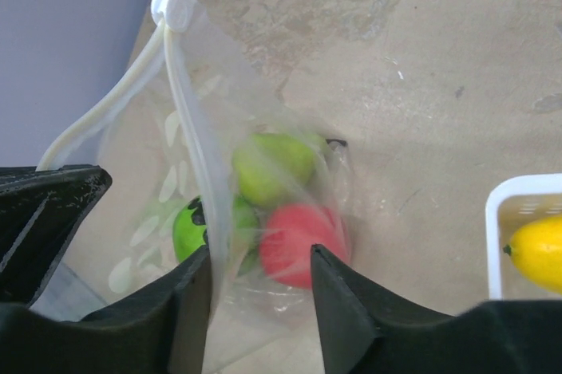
Is a leftward move in the image the correct choice for getting from the yellow fruit at (552, 247) to the red fruit at (303, 225)?

yes

Placing a thin print of this photo face down on a lightbox and looking down through the paper, which side would the yellow fruit at (552, 247) appear on: right or left?

left

